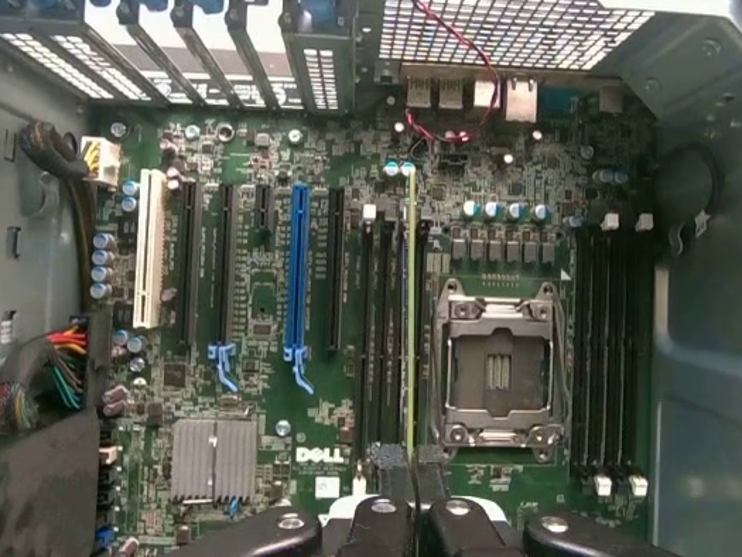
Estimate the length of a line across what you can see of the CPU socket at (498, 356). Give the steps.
Real span ~ 8.4 cm
Edge pixels: (495, 445), (501, 297)
Span in the image = sqrt((501 - 495)**2 + (445 - 297)**2) = 148 px
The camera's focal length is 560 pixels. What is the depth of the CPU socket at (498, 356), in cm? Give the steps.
Depth = focal length * real span / span in the image = 560 * 8.4 / 148 = 31.8 cm
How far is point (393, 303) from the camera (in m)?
0.319
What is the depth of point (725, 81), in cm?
22.8
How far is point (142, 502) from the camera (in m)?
0.310
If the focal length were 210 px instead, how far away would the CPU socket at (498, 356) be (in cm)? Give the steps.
Depth = focal length * real span / span in the image = 210 * 8.4 / 148 = 11.9 cm
